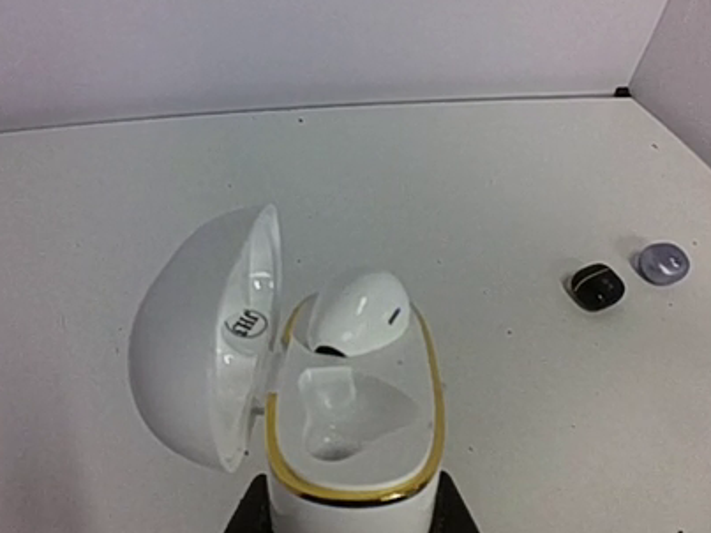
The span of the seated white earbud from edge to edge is 1.5 centimetres.
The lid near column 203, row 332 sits 7.9 centimetres from the camera.
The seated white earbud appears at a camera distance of 8.6 centimetres.
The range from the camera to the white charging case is 7.2 centimetres.
